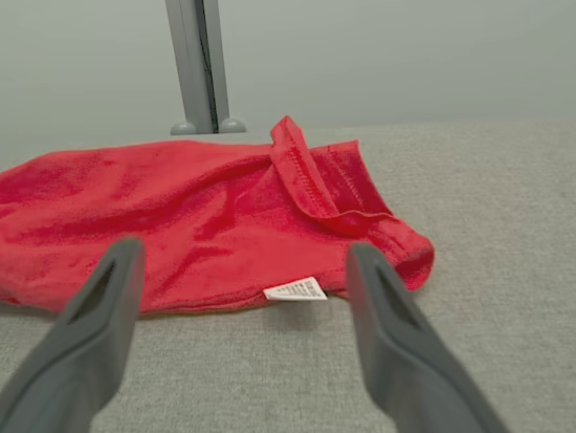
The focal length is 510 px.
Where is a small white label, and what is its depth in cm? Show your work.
Location: (296, 291)
Edges: (267, 288), (320, 288)
Span in the image = 320 - 267 = 53 px
Actual span ~ 2.6 cm
Distance = focal length * actual span / span in the image = 510 * 2.6 / 53 = 25.0 cm
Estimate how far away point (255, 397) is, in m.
0.215
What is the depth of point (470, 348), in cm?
22.8
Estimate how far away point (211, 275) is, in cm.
25.4
